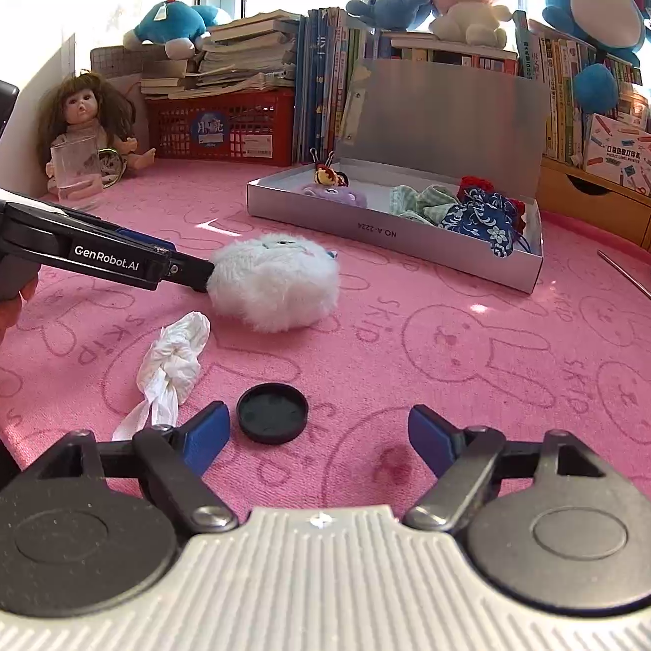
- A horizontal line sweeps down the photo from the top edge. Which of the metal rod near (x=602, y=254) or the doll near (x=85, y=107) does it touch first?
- The doll
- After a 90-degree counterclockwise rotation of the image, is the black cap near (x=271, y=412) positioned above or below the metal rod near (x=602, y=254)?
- Below
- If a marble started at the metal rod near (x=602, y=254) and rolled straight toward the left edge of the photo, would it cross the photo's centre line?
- Yes
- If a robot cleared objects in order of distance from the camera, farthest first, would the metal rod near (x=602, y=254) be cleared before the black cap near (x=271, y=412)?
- Yes
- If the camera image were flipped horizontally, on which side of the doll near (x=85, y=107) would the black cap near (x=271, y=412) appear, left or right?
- Left
